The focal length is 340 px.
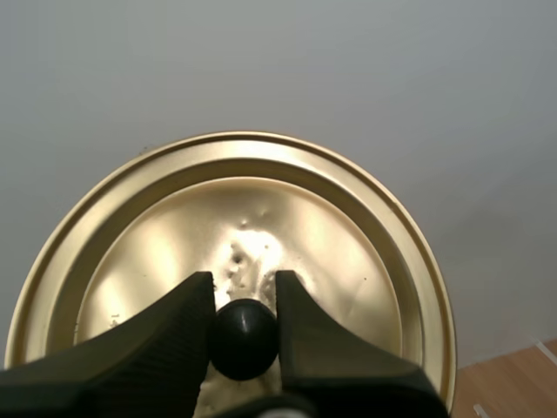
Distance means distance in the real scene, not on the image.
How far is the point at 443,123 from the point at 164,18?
0.264m

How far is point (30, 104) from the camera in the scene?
0.793 feet

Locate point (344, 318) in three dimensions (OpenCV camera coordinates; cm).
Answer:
(2.8, 5.2, 16.0)

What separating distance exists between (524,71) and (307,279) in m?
0.323

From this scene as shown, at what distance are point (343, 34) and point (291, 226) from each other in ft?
0.612

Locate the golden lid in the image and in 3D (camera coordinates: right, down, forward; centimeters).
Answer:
(260, 199), at (-1.2, -0.4, 16.9)

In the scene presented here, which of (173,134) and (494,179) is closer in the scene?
(173,134)

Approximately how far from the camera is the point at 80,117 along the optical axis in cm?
25.4

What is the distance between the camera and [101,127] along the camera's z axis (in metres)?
0.261

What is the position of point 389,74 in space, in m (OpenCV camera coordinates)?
(0.092, -0.117, 0.296)

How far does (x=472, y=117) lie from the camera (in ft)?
1.105

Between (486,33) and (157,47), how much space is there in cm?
28.1

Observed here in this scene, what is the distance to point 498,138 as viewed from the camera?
35.8cm

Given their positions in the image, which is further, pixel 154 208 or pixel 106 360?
pixel 154 208

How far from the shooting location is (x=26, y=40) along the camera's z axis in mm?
225

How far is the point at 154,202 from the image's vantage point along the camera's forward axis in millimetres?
166

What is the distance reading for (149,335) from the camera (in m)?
0.076

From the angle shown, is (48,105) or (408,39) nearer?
(48,105)
